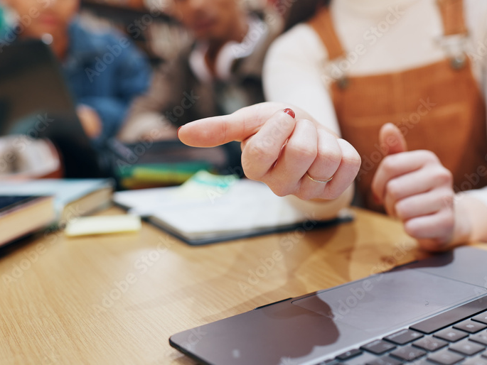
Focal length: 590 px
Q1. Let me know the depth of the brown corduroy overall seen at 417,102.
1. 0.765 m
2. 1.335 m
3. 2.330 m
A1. 1.

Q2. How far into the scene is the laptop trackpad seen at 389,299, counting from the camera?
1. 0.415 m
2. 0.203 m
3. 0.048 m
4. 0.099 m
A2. 1.

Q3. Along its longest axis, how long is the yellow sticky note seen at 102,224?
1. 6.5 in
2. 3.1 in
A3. 2.

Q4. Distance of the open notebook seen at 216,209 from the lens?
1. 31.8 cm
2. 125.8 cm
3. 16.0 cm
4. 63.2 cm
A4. 4.

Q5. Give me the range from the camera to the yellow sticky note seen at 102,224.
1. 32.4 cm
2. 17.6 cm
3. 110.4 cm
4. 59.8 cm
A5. 4.

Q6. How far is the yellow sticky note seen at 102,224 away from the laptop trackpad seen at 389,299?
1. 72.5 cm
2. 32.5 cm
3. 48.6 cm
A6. 2.

